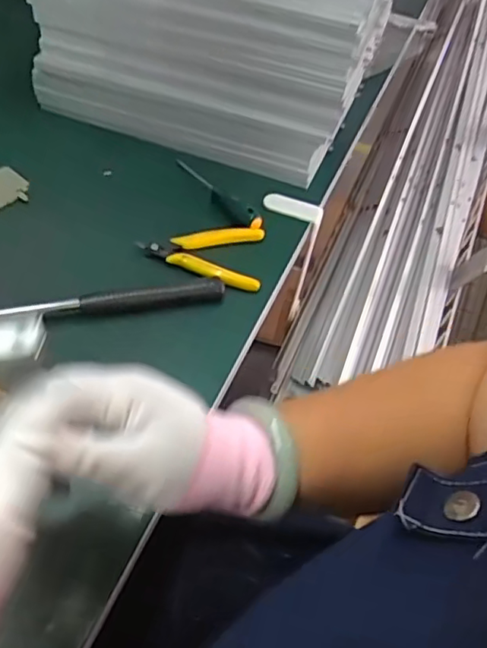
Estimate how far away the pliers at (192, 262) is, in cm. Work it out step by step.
Edge pixels: (141, 248), (259, 289)
True span parallel to the image plane ≈ 12.2 cm
Span in the image = sqrt((259 - 141)^2 + (289 - 248)^2) = 125 px
Focal length ≈ 590 px
Distance from the camera = focal length * true span / span in the image = 590 * 12.2 / 125 = 57.6 cm
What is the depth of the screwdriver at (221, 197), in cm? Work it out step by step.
Edge pixels: (175, 161), (263, 223)
True span parallel to the image plane ≈ 11.3 cm
Span in the image = sqrt((263 - 175)^2 + (223 - 161)^2) = 108 px
Distance from the camera = focal length * true span / span in the image = 590 * 11.3 / 108 = 61.7 cm
